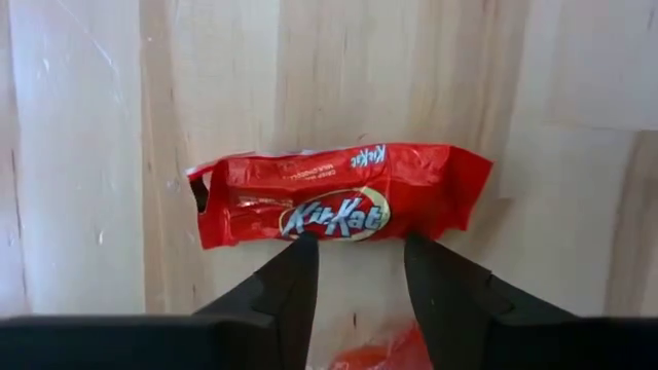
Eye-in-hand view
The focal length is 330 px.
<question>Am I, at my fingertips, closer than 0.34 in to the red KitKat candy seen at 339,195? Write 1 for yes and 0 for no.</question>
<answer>0</answer>
